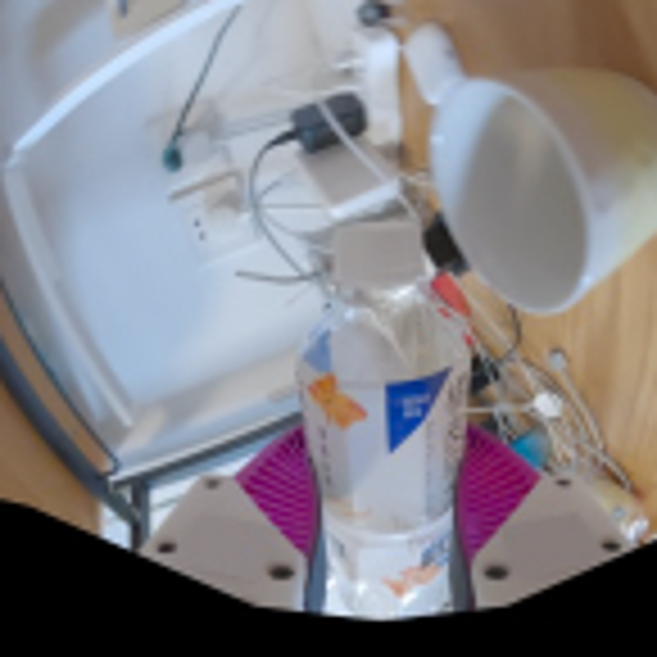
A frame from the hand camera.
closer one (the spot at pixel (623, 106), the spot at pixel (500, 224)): spot at pixel (623, 106)
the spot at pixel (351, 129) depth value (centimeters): 32.4
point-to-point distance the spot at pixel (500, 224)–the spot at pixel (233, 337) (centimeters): 40.3
